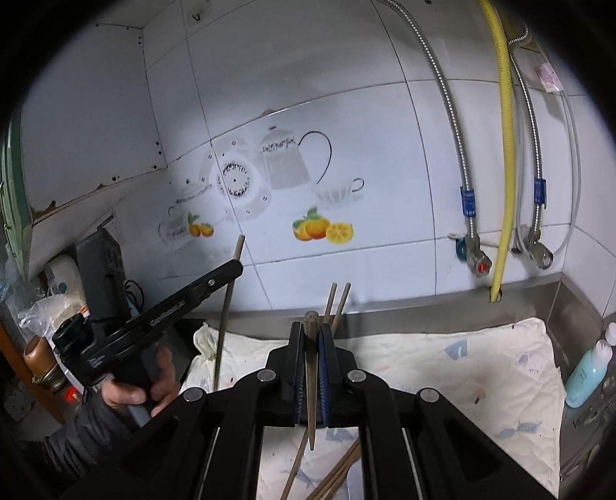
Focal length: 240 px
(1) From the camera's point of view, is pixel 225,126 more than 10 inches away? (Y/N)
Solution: Y.
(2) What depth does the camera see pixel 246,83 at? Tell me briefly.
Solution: About 11.2 inches from the camera.
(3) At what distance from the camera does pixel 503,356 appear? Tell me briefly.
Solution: Around 11.9 inches.
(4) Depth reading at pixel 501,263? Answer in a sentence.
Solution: That's 12.1 inches.
